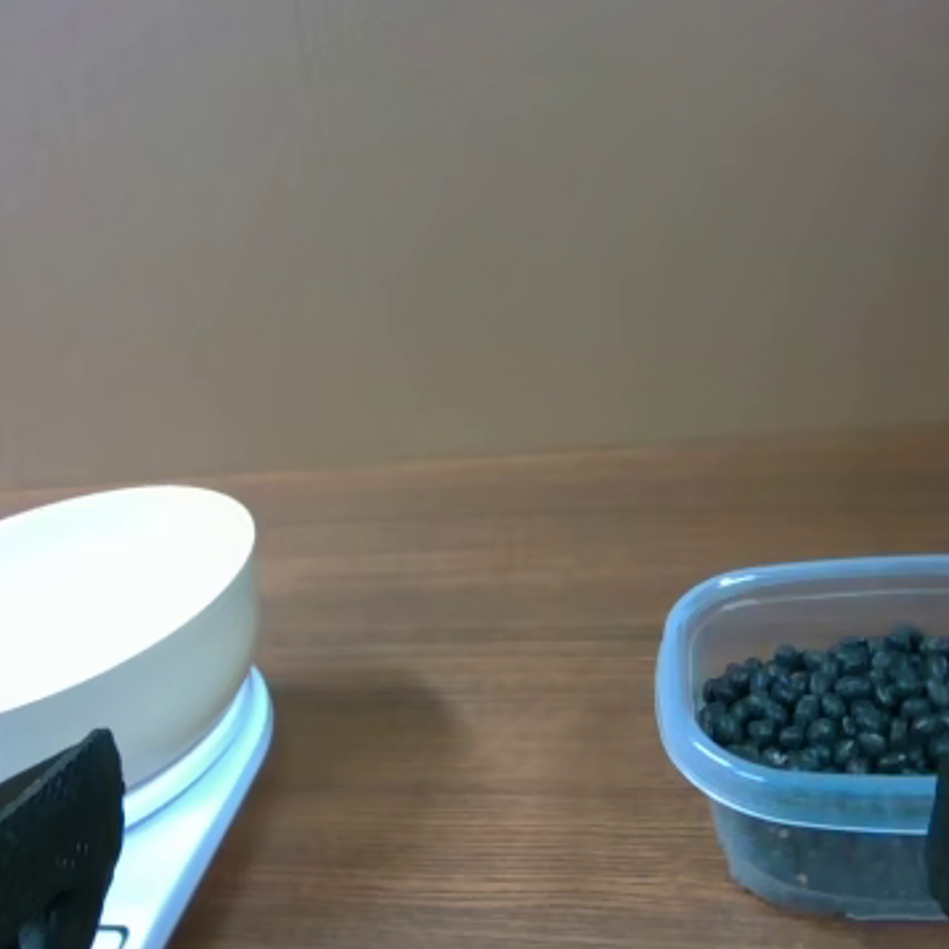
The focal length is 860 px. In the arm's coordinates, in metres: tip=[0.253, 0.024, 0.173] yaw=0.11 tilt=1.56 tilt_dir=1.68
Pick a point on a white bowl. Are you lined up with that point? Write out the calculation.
White bowl: pixel (62, 626)
Going straight down, the gripper lands: below the image
Gap right in the image ≈ -0.242 m
Gap up in the image ≈ 0.258 m
Image right, in the arm's axes = (cos(yaw), sin(yaw)) = (cos(0.11), sin(0.11)) = (0.994, 0.110)
Image up, in the arm's axes = (-sin(yaw), cos(yaw)) = (-0.110, 0.994)
Move = gap right × image right + gap up × image up = -0.242 × (0.994, 0.110) + 0.258 × (-0.110, 0.994) = (-0.269, 0.230) m
New position = tip + move = (0.253, 0.024) + (-0.269, 0.230) = (-0.016, 0.254) m
Length of the move = √((-0.269)² + 0.230²) = 0.354 m
Lined up (within 0.02 m)? 0.354 ≥ 0.02, so no
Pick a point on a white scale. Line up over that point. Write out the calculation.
White scale: pixel (181, 807)
Going straight down, the gripper lands: below the image
Gap right in the image ≈ -0.158 m
Gap up in the image ≈ 0.168 m
Image right, in the arm's axes = (cos(yaw), sin(yaw)) = (cos(0.11), sin(0.11)) = (0.994, 0.110)
Image up, in the arm's axes = (-sin(yaw), cos(yaw)) = (-0.110, 0.994)
Move = gap right × image right + gap up × image up = -0.158 × (0.994, 0.110) + 0.168 × (-0.110, 0.994) = (-0.176, 0.150) m
New position = tip + move = (0.253, 0.024) + (-0.176, 0.150) = (0.077, 0.174) m
Length of the move = √((-0.176)² + 0.150²) = 0.231 m
Lined up already (within 0.02 m)? 0.231 ≥ 0.02, so no
